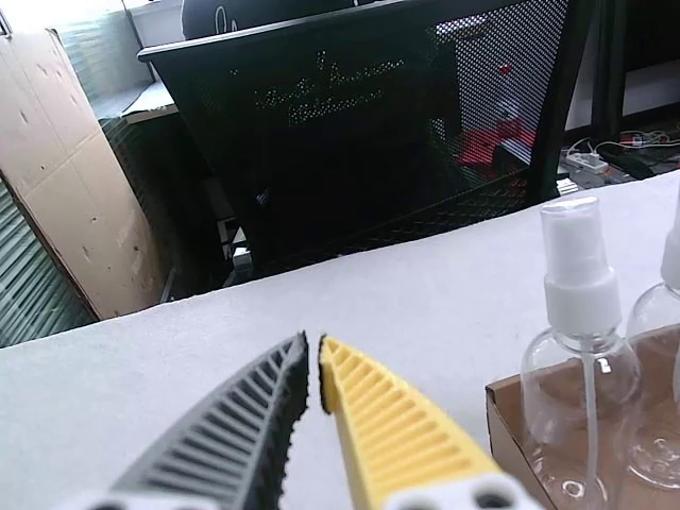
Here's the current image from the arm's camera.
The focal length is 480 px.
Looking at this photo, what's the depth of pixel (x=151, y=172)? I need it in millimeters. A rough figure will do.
1303 millimetres
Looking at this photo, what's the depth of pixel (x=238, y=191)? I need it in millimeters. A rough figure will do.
576 millimetres
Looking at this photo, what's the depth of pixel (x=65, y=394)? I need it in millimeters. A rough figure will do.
354 millimetres
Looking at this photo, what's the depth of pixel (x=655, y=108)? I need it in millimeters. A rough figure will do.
1771 millimetres
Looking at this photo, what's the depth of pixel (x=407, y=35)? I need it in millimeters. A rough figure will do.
463 millimetres
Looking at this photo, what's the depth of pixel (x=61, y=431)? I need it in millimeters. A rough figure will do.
324 millimetres
